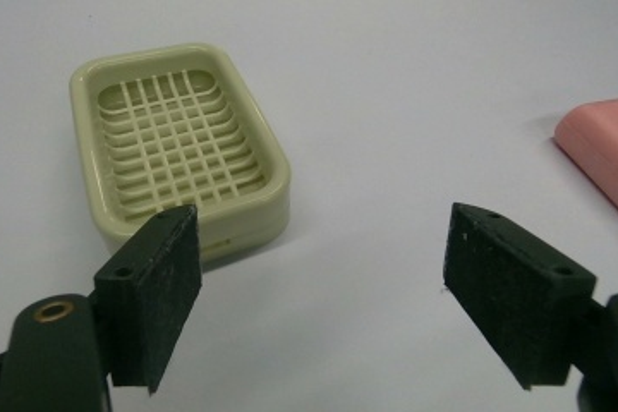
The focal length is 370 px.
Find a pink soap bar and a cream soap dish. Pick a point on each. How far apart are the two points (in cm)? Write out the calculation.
Pink soap bar: at (613, 155), depth ≈ 20.2 cm
Cream soap dish: at (181, 150), depth ≈ 18.8 cm
Difference across the image ≈ 23.2 cm
Depth difference = 20.2 - 18.8 = 1.4 cm
Straight-line distance = √(difference across the image² + depth difference²) = √(23.2² + 1.4²) = 23.2 cm
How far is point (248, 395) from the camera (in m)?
0.142
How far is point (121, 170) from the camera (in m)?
0.179
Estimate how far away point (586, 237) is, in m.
0.196
